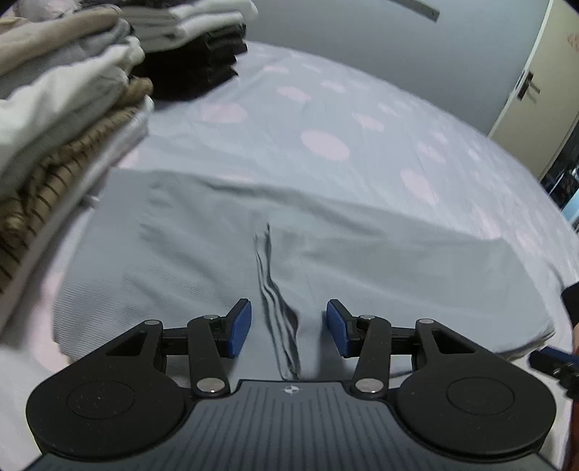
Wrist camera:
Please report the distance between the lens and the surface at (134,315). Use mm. The distance between the lens and the surface at (134,315) is 124 millimetres.
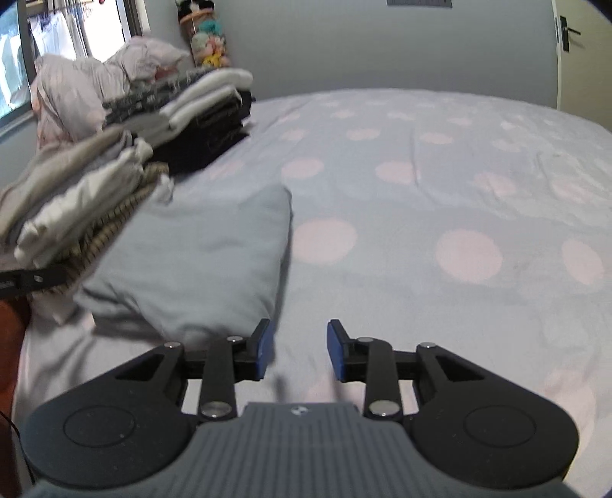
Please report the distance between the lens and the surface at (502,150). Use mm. The distance between the lens and the surface at (502,150) is 406 millimetres.
